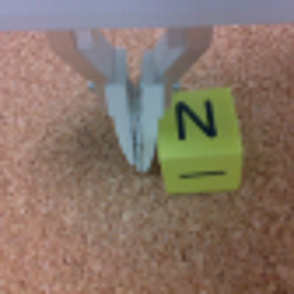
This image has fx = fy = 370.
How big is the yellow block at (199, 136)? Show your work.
Physical span: about 4.5 cm
Opposite edges: (199, 92), (199, 190)
Span in the image = 190 - 92 = 98 px
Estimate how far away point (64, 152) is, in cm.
20.4
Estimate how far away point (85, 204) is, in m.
0.185
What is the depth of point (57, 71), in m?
0.236
